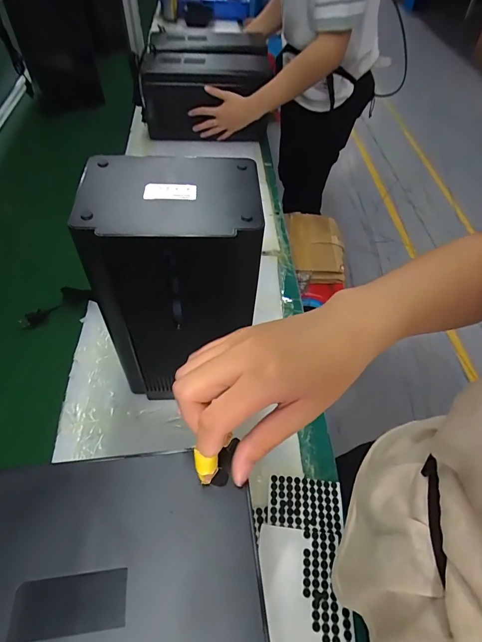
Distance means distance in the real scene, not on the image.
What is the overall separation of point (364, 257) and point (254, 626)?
1.870 m

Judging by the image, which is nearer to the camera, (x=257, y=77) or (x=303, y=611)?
(x=303, y=611)

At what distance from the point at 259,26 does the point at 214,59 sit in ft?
4.840

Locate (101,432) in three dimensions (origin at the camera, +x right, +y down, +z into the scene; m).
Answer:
(-0.219, 0.176, 0.596)

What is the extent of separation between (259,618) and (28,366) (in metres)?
0.620

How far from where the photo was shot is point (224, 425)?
20.6cm

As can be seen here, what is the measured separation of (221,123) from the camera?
1077 millimetres

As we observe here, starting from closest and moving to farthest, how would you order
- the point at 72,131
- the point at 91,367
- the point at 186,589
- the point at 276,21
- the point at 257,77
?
1. the point at 186,589
2. the point at 91,367
3. the point at 257,77
4. the point at 72,131
5. the point at 276,21

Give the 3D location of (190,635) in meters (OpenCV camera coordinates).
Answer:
(-0.025, 0.153, 0.184)

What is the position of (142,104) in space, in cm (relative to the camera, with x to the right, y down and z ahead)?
(-29.1, -63.8, 111.8)

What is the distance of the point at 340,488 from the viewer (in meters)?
0.567

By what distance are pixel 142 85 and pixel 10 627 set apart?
1.202 metres

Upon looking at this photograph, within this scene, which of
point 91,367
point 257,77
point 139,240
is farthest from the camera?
point 257,77

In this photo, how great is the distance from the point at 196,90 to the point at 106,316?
2.754 feet

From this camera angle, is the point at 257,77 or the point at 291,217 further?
the point at 291,217

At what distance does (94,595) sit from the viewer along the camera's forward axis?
192 millimetres

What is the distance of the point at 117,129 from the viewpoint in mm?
1432

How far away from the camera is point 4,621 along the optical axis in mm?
184

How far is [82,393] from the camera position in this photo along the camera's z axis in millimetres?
625

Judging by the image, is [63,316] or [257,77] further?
[257,77]

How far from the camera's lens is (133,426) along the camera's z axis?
615 millimetres

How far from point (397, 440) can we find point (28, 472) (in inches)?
15.62

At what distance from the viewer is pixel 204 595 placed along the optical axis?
0.194 meters
